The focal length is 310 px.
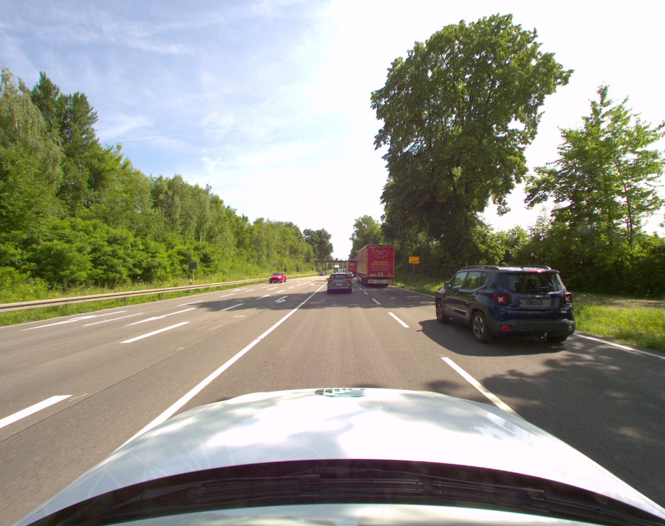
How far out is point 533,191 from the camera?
1837 cm

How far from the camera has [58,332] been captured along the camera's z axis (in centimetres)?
957

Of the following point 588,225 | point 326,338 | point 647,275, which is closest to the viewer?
point 326,338

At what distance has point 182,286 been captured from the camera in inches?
1200

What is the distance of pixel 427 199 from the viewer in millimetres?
20874

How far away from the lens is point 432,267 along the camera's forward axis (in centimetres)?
3506

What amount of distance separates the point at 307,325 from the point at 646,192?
16033 millimetres

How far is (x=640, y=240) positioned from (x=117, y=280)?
32.4m

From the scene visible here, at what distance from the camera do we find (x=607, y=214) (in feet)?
56.6

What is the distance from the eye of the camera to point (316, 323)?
9312 millimetres

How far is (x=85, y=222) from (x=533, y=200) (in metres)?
33.5

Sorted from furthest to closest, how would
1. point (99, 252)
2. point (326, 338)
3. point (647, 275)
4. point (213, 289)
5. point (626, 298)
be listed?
point (213, 289)
point (99, 252)
point (647, 275)
point (626, 298)
point (326, 338)

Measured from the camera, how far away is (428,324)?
8.78 metres

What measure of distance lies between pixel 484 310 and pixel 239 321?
735 cm

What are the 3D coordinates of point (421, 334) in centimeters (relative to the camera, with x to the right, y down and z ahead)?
(212, 170, 737)

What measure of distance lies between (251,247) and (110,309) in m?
62.1

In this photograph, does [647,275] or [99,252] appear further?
[99,252]

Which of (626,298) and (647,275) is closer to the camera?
(626,298)

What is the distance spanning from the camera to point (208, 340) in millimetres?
7256

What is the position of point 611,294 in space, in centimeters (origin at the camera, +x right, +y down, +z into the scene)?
(1425, 163, 1564)

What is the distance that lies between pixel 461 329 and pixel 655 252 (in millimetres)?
14351

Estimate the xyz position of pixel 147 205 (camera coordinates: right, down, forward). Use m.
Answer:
(-21.80, -6.68, 37.37)

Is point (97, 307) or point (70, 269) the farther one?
point (70, 269)
